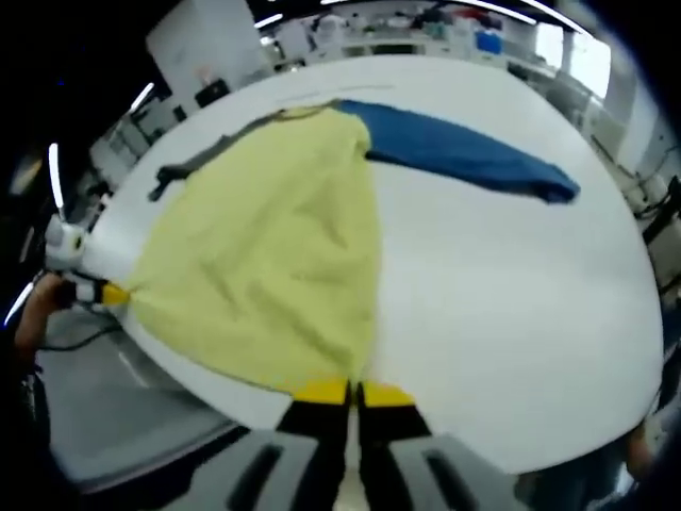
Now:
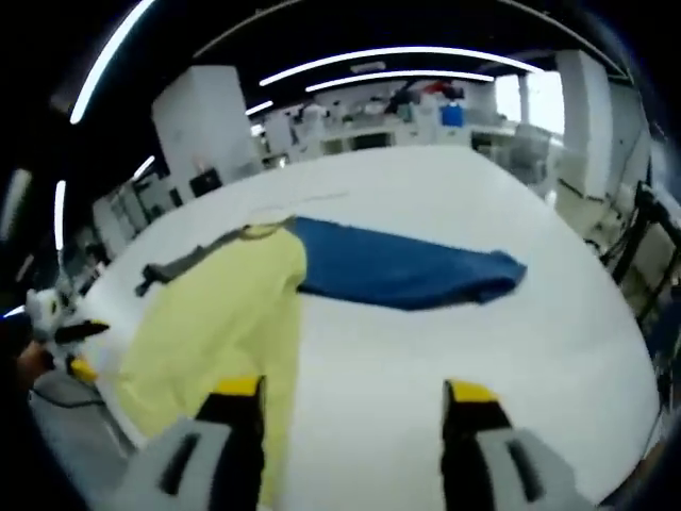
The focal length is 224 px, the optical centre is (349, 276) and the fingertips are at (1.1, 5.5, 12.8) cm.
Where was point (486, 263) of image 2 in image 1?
[548, 170]
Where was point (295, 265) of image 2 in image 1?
[359, 134]
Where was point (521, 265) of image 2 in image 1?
[576, 184]
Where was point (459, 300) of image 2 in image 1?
[529, 193]
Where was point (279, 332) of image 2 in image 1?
[353, 193]
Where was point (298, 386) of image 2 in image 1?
[384, 246]
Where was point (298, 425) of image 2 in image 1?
[387, 294]
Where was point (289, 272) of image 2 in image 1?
[357, 137]
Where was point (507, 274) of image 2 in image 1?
[567, 185]
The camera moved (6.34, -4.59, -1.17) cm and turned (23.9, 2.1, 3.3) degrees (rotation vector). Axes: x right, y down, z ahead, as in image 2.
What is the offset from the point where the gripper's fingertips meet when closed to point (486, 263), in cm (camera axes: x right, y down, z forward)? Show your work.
Match in image 1: (548, 170)
Lens distortion: too large to triangulate
Depth ≈ 21.9 cm
Right of the camera ≈ 15.5 cm
Down from the camera ≈ -1.5 cm
Offset = (right, down, depth) - fingertips = (15.5, -1.5, 21.9) - (1.1, 5.5, 12.8) = (14.4, -7.0, 9.1) cm
Would closing now pinch that exact spot? no
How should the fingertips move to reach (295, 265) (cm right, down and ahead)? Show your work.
Match in image 1: (359, 134)
Lens distortion: noticeable, but triangulation still works here
Corrected for the turn = (359, 134) rotated by (-23.9, -2.1, -3.3) degrees = (345, 243)
Parallax in x = 345 - 295 = 50 px
Pixels from centre = 345 - 349 = -4 px
Depth = (focal length × move right - pixels from centre × move ahead) / parallax = (224 × 6.34 - (-4) × (-1.17)) / 50 = (1420.16 - 4.68) / 50 = 1415.48 / 50 = 28.3 cm
Right of the camera ≈ -7.0 cm
Down from the camera ≈ -1.4 cm
Offset = (right, down, depth) - fingertips = (-7.0, -1.4, 28.3) - (1.1, 5.5, 12.8) = (-8.1, -6.9, 15.5) cm
Would closing now pinch that exact spot? no
